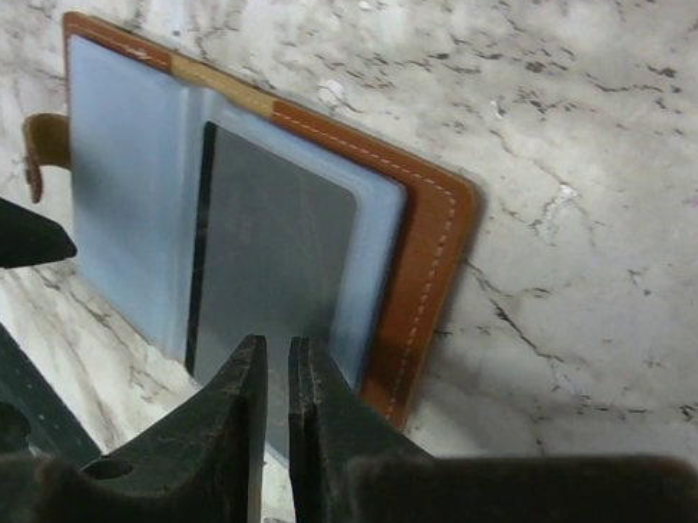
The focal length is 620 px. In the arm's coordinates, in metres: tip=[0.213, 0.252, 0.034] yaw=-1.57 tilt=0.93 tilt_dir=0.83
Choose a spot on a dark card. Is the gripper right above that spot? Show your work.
Dark card: pixel (271, 238)
Where the gripper would land: (340, 322)
Offset right in the picture ≈ -0.017 m
Offset up in the picture ≈ 0.021 m
Picture right, in the arm's axes = (cos(yaw), sin(yaw)) = (cos(-1.57), sin(-1.57)) = (0.001, -1.000)
Picture up, in the arm's axes = (-sin(yaw), cos(yaw)) = (1.000, 0.001)
Move = offset right × picture right + offset up × picture up = -0.017 × (0.001, -1.000) + 0.021 × (1.000, 0.001) = (0.021, 0.017) m
Target = tip + move = (0.213, 0.252) + (0.021, 0.017) = (0.234, 0.269) m
Length of the move = √(0.021² + 0.017²) = 0.027 m
Lined up (within 0.02 m)? 0.027 ≥ 0.02, so no
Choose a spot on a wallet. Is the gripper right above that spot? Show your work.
Wallet: pixel (436, 229)
Where the gripper would land: (340, 322)
Offset right in the picture ≈ 0.030 m
Offset up in the picture ≈ 0.031 m
Picture right, in the arm's axes = (cos(yaw), sin(yaw)) = (cos(-1.57), sin(-1.57)) = (0.001, -1.000)
Picture up, in the arm's axes = (-sin(yaw), cos(yaw)) = (1.000, 0.001)
Move = offset right × picture right + offset up × picture up = 0.030 × (0.001, -1.000) + 0.031 × (1.000, 0.001) = (0.031, -0.030) m
Target = tip + move = (0.213, 0.252) + (0.031, -0.030) = (0.244, 0.222) m
Length of the move = √(0.031² + (-0.030)²) = 0.043 m
Lined up (within 0.02 m)? 0.043 ≥ 0.02, so no
